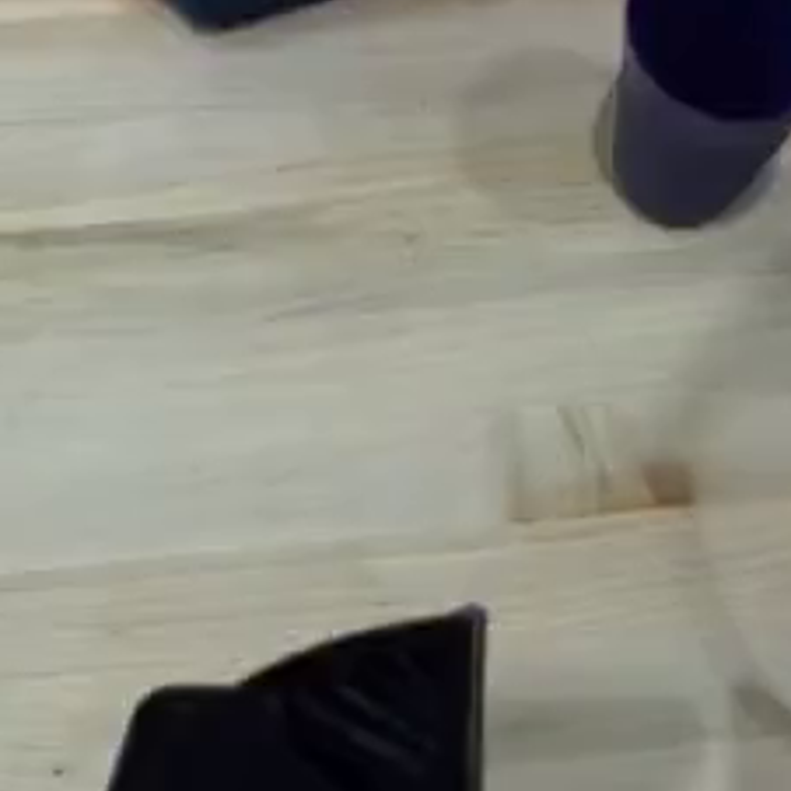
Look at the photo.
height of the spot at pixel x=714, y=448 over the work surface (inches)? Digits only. 0.0
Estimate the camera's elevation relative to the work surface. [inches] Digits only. 19.1
